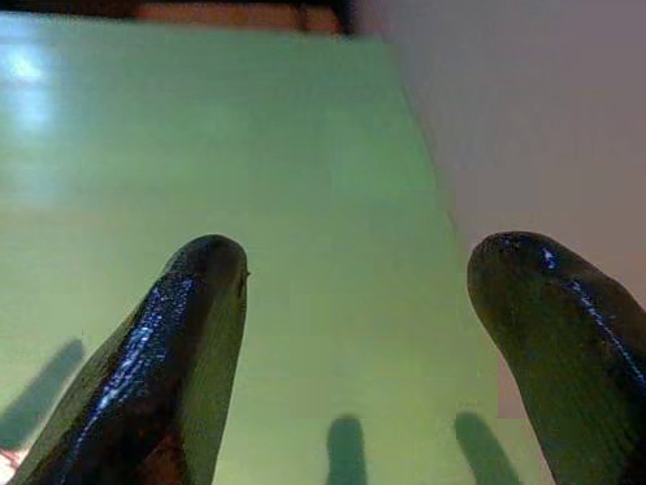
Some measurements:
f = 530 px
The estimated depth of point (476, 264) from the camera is 10.5 centimeters.
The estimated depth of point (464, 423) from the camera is 24.1 centimeters.
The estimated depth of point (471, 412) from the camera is 24.5 centimeters.
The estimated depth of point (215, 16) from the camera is 85.7 centimeters.
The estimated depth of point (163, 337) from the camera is 6.7 centimeters.
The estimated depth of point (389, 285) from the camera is 30.0 centimeters.
